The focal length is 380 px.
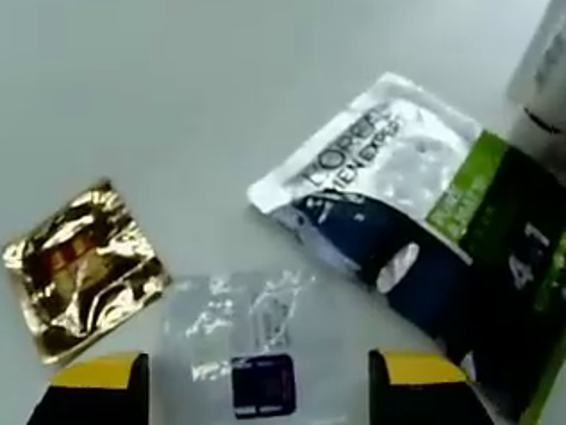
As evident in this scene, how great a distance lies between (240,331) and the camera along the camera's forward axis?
13.2 cm

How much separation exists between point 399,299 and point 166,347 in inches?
3.45

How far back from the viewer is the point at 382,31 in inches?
8.70

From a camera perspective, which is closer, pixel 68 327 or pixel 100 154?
pixel 68 327

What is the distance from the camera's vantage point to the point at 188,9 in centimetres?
22.7

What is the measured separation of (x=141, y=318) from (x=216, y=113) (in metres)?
0.104

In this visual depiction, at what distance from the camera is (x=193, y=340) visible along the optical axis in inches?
5.08

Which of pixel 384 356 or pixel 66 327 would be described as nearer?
pixel 384 356

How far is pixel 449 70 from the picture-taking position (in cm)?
20.6

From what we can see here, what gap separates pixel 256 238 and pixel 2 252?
118 mm

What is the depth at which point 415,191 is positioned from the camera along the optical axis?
0.158 m

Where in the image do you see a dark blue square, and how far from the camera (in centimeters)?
(254, 365), 12.6 centimeters

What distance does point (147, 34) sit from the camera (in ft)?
0.696

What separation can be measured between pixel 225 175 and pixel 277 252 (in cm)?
4.2

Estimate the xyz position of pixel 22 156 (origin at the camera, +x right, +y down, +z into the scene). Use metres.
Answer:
(-0.137, -0.029, 0.164)

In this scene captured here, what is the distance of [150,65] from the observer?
0.198m

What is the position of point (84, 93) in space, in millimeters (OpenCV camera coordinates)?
(-112, -67, 186)

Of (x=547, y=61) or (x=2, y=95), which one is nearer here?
(x=547, y=61)

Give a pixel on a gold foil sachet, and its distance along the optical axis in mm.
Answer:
(81, 266), 139 mm
